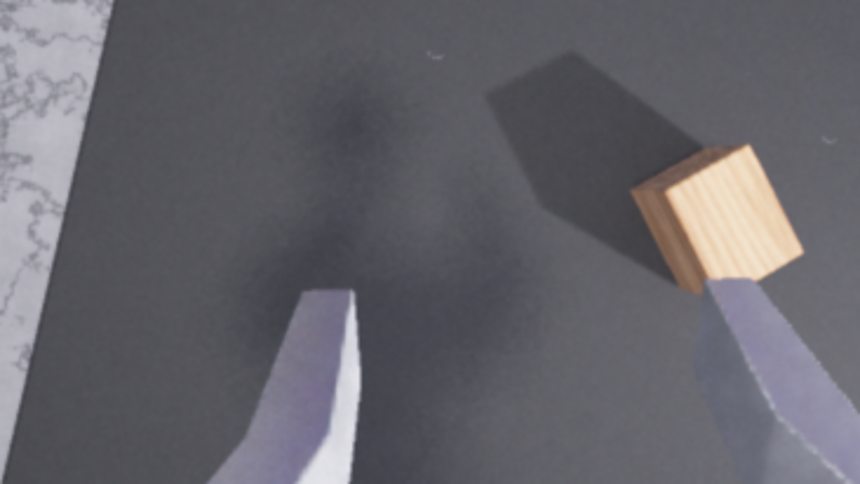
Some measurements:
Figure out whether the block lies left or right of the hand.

right

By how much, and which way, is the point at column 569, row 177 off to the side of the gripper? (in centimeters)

right by 4.9 cm

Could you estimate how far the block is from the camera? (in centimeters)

about 33.9 cm

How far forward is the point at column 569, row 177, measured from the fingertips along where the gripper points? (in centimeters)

about 25.1 cm

